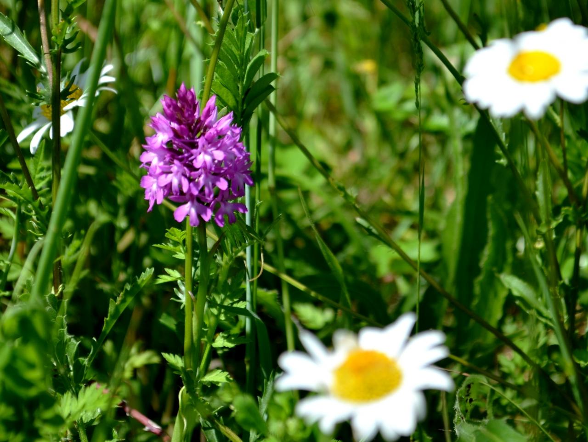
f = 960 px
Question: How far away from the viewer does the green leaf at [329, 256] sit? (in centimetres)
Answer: about 33.6 cm

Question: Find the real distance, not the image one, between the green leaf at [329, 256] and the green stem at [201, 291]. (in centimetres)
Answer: about 5.5 cm

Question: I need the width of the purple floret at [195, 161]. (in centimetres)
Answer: about 3.2 cm

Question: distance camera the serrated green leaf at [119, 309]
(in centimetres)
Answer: about 32.3 cm

